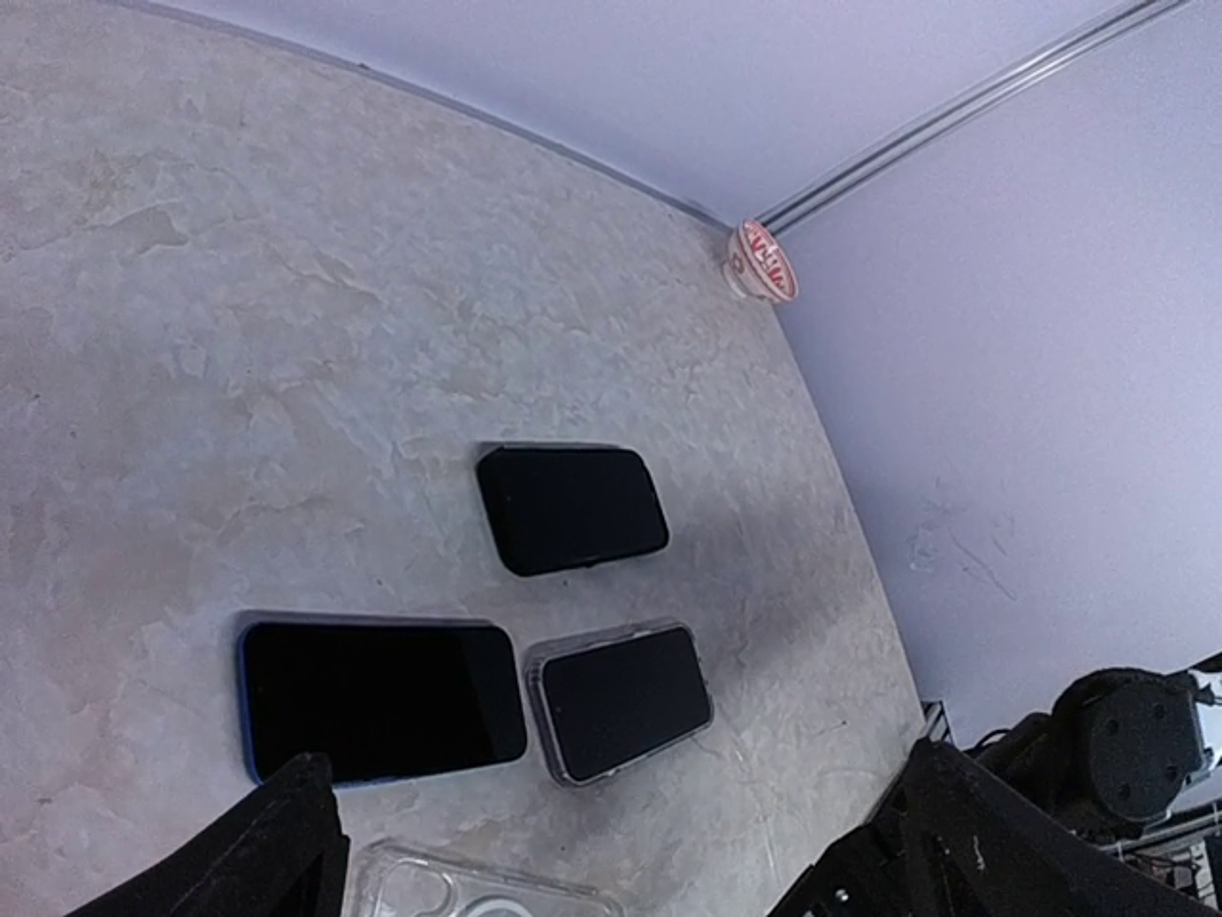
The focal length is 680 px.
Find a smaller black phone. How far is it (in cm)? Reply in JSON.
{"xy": [566, 507], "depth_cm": 41.3}
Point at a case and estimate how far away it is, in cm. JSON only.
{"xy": [401, 879], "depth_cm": 24.7}
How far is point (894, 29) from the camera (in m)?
0.609
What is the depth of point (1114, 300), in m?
0.672
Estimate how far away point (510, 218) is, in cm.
51.3
